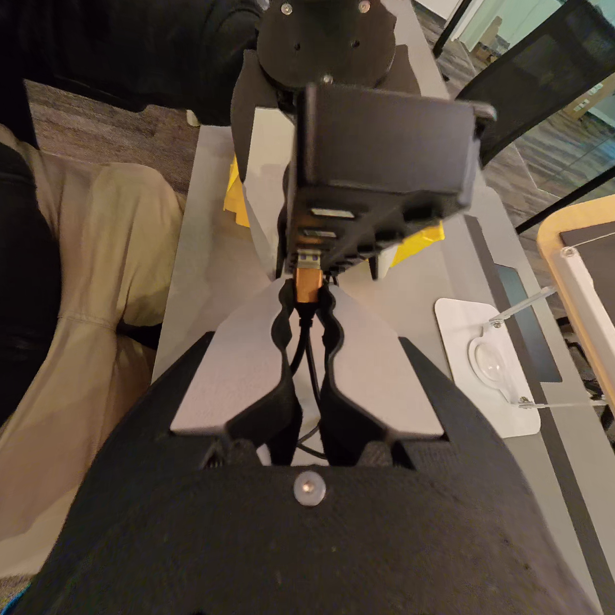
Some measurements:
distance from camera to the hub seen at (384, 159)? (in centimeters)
Looks like 5.6 cm.
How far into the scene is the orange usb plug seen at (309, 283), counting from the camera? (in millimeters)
I'd estimate 129 mm.
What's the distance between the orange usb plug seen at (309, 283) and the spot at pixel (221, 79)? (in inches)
Looks like 8.9 in.
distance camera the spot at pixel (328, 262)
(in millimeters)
About 131 mm from the camera.
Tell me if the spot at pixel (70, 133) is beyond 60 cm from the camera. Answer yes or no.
Yes.
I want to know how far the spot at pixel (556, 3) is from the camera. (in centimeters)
Approximately 357.4 cm.
